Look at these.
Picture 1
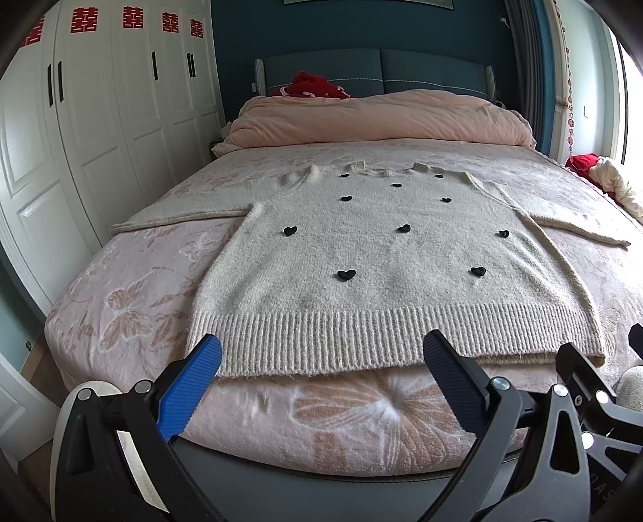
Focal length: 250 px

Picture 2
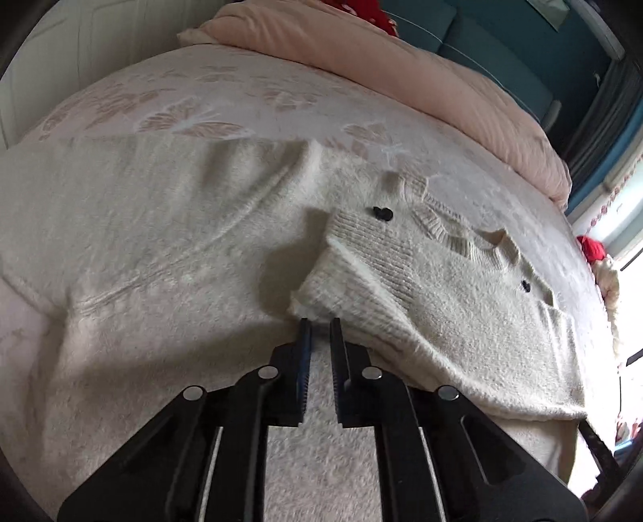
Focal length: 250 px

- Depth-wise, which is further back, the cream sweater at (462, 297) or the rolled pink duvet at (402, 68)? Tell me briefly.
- I'd go with the rolled pink duvet.
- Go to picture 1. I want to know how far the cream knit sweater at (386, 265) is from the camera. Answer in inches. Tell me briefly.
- Depth: 10.8 in.
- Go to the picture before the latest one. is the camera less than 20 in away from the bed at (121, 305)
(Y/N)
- Y
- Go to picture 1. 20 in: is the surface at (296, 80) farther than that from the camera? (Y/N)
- Y
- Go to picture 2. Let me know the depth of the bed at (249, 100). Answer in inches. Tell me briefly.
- Maybe 10.4 in.
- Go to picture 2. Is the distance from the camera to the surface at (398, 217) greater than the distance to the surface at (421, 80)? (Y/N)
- N
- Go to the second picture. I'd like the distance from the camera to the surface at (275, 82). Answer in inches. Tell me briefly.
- Roughly 13.1 in from the viewpoint.
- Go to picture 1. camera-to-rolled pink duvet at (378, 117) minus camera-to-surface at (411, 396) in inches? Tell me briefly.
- Something like 30.4 in.
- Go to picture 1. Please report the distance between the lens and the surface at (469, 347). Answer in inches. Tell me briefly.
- 6.8 in or so.
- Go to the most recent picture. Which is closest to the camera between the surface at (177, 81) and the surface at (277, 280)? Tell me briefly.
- Looks like the surface at (277, 280).
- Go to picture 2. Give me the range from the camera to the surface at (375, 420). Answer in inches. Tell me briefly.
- I'd estimate 2.4 in.
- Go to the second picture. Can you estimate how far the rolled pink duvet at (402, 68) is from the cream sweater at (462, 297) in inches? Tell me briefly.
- The distance is about 24.1 in.
